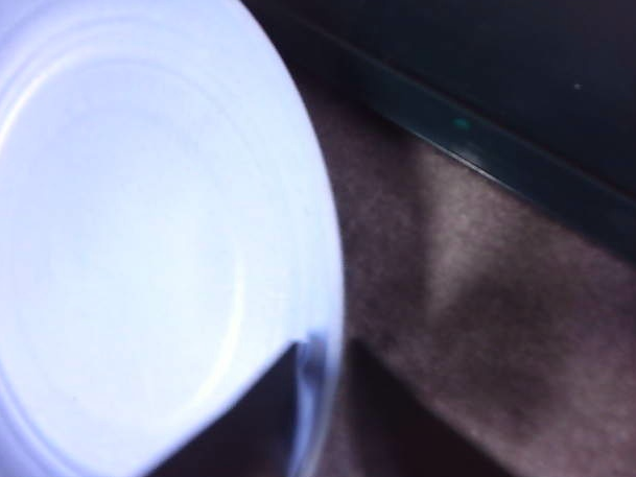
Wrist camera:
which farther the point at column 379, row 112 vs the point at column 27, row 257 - the point at column 27, row 257
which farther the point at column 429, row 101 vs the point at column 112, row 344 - the point at column 112, row 344
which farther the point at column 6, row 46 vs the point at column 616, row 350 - the point at column 6, row 46
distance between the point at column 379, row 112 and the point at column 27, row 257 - 12.8 cm
